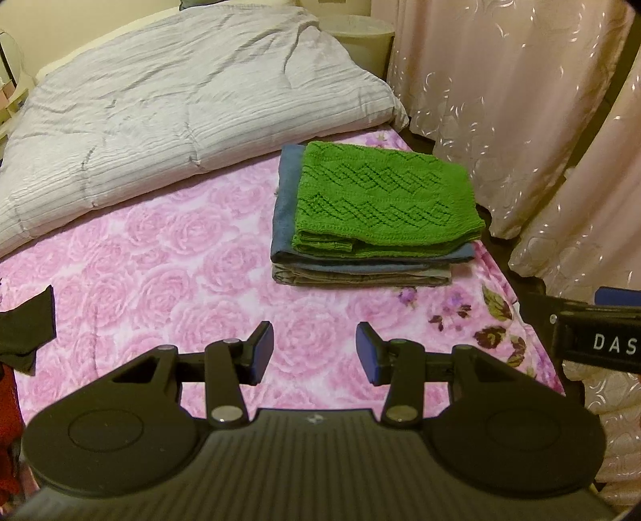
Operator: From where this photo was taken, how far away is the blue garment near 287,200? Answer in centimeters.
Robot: 46.0cm.
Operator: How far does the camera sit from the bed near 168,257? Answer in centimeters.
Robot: 55.2cm.
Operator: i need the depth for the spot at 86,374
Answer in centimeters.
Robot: 41.3cm.
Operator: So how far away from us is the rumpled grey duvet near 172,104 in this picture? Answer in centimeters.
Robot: 72.7cm.
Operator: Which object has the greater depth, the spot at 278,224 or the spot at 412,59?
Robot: The spot at 412,59.
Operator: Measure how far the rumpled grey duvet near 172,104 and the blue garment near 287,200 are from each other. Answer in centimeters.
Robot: 58.5cm.
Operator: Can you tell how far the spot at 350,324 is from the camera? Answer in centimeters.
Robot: 46.5cm.
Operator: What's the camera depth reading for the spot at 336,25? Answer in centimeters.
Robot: 123.5cm.
